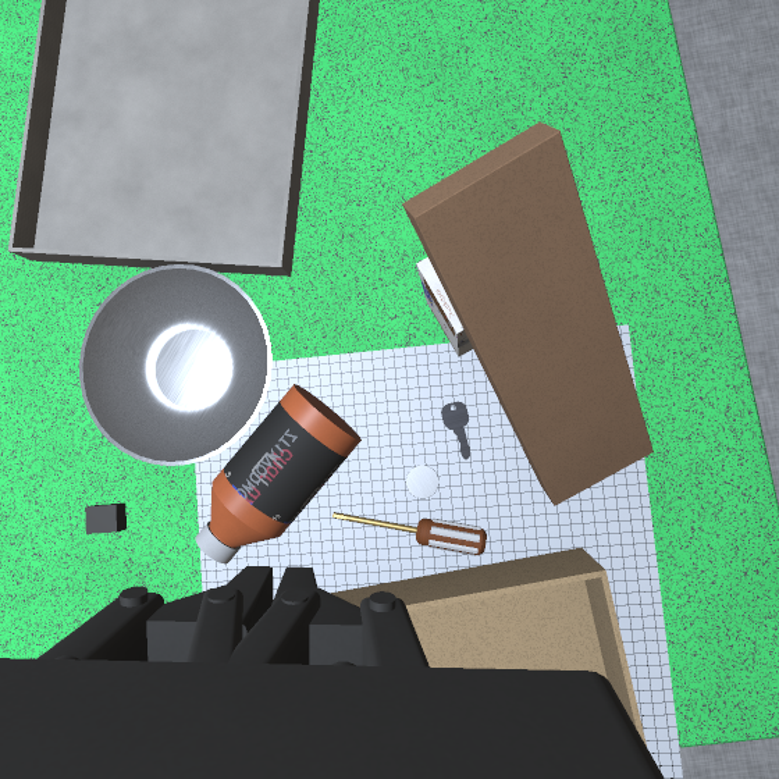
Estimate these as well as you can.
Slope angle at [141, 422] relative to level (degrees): 42
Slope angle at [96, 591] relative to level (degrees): 0
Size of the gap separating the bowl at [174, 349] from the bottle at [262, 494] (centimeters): 0.5
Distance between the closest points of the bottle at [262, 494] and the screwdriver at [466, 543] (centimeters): 2.0
